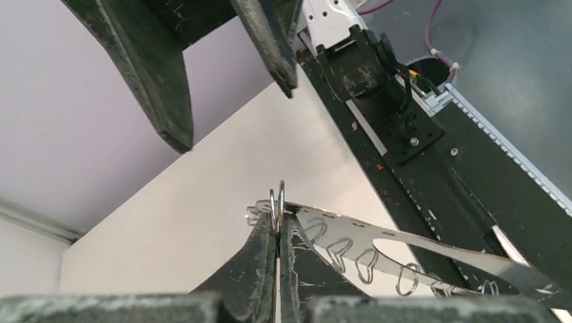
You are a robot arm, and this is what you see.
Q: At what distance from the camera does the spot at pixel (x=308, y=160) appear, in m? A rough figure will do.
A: around 0.65 metres
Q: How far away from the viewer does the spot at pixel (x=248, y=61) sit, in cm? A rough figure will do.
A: around 84 centimetres
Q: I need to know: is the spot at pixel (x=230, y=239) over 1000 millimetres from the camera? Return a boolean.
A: false
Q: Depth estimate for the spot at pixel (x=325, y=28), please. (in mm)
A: around 491 millimetres
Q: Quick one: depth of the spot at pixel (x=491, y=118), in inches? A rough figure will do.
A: around 20 inches
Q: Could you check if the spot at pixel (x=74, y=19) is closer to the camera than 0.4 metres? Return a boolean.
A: false
